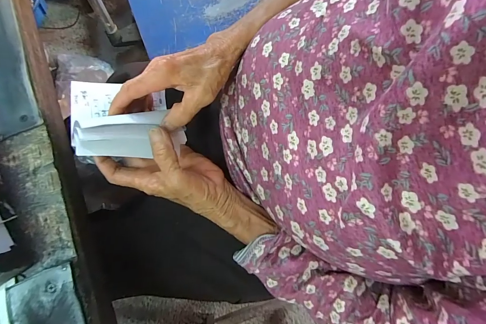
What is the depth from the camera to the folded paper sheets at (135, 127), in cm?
28.9
